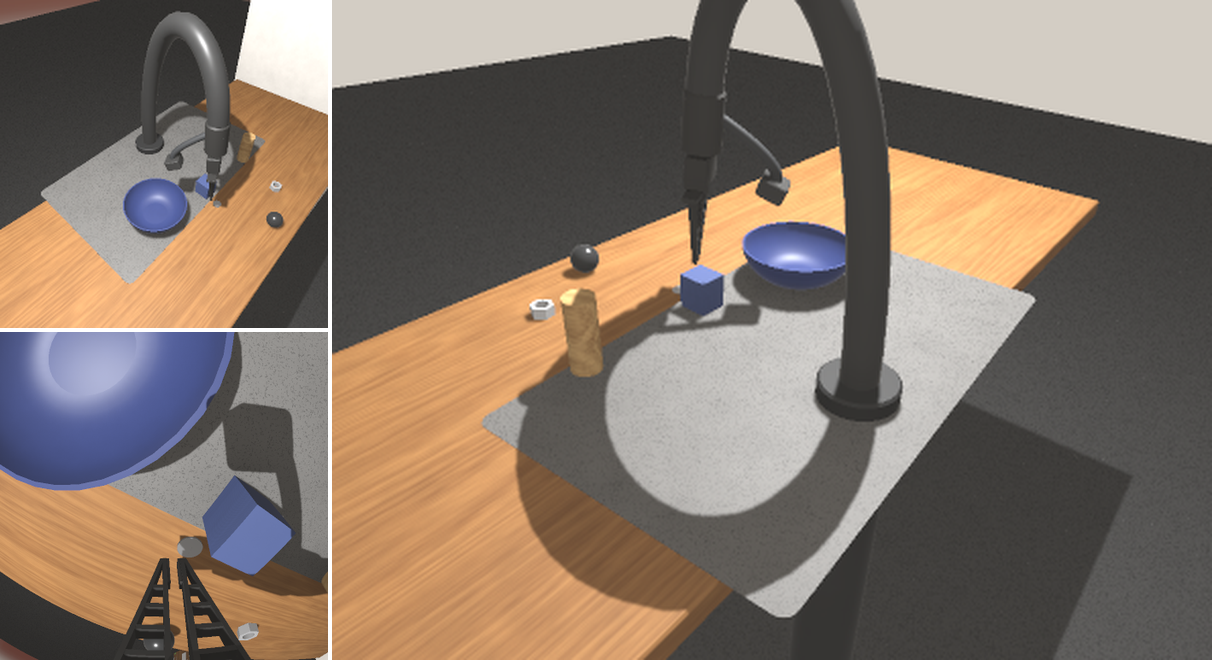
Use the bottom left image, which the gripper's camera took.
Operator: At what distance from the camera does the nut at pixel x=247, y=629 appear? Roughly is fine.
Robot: Around 210 millimetres
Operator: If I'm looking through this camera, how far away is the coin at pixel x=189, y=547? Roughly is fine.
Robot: Around 162 millimetres
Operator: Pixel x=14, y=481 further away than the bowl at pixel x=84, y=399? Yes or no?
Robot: Yes
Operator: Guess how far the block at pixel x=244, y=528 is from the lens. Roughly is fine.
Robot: Around 103 millimetres
